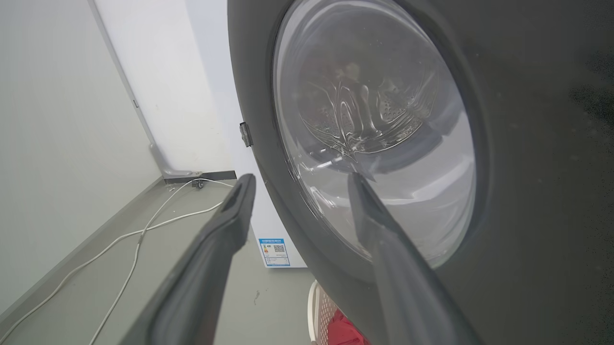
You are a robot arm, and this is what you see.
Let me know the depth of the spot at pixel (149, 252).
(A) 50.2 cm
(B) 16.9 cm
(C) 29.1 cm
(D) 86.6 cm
D
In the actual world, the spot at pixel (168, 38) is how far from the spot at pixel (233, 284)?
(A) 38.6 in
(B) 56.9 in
A
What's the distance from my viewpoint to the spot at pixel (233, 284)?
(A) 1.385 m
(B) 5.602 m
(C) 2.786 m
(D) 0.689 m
D
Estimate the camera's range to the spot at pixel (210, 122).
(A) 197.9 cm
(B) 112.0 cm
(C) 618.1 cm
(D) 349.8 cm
B
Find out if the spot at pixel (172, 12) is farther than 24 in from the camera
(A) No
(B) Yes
B
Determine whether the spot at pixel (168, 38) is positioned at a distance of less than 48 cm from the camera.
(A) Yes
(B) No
B
